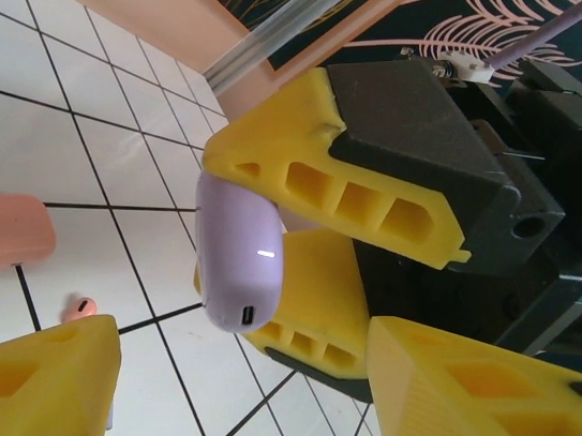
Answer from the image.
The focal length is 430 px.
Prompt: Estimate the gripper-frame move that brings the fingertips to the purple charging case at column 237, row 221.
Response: left 0.1 cm, then up 1.8 cm, then forward 1.9 cm

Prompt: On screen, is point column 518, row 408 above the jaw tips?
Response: no

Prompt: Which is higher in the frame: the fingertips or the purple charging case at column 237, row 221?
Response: the purple charging case at column 237, row 221

